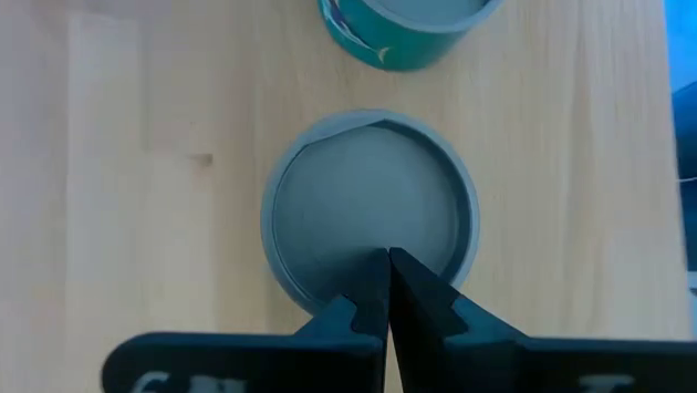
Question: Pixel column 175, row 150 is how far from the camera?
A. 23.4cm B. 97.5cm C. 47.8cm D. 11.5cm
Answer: A.

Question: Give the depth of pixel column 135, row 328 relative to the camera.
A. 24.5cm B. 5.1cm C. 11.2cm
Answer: A.

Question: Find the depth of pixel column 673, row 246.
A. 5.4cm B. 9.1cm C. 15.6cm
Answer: C.

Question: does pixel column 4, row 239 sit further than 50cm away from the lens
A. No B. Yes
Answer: A.

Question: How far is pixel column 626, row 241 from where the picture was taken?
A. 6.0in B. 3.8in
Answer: A.

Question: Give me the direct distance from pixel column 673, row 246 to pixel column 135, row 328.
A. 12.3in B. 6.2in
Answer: A.

